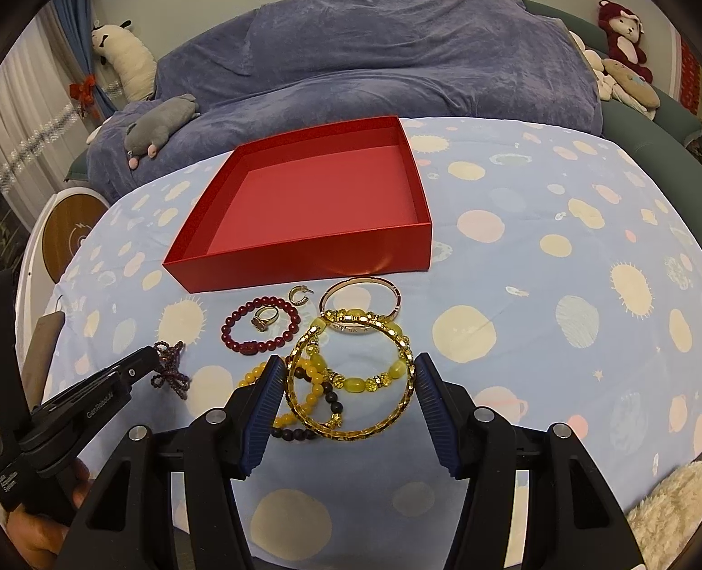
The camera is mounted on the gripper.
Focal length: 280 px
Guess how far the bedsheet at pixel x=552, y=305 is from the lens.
7.1in
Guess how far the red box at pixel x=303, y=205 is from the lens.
12.2in
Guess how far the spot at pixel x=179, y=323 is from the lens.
9.4in
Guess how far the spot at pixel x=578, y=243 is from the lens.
8.3in
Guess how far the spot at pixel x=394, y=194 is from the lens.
11.5in
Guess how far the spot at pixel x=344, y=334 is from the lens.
8.0in
